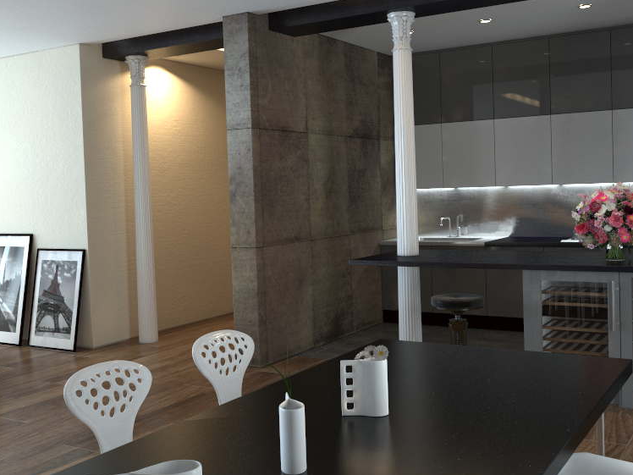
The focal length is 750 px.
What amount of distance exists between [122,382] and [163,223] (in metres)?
2.59

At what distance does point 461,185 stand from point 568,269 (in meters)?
3.26

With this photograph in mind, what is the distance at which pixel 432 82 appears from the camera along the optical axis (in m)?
8.25

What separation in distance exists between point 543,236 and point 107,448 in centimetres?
617

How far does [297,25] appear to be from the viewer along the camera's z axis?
20.8 ft

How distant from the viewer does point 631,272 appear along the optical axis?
4.78m

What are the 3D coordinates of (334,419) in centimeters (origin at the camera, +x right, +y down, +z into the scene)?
(6, 60, 250)

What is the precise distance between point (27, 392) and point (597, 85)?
19.3ft

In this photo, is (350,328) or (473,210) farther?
(473,210)

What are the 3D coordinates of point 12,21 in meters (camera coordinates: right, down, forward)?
(-2.57, -1.82, 6.34)

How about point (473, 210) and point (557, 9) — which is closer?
point (557, 9)

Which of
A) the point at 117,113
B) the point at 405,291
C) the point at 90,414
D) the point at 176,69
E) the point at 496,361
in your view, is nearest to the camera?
the point at 90,414

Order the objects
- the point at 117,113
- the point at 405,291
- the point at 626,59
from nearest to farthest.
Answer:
the point at 405,291, the point at 626,59, the point at 117,113

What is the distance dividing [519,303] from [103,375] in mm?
5364

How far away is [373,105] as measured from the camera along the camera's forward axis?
320 inches

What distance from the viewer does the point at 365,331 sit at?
25.8 feet

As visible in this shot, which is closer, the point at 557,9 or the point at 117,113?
the point at 557,9

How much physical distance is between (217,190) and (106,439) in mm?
6336

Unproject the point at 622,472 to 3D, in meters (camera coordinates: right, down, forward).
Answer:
(1.10, 0.84, 2.70)

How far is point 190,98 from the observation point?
8.69 m

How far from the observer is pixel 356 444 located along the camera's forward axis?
2246 millimetres

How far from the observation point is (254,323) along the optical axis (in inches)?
253

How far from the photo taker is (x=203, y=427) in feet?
8.12
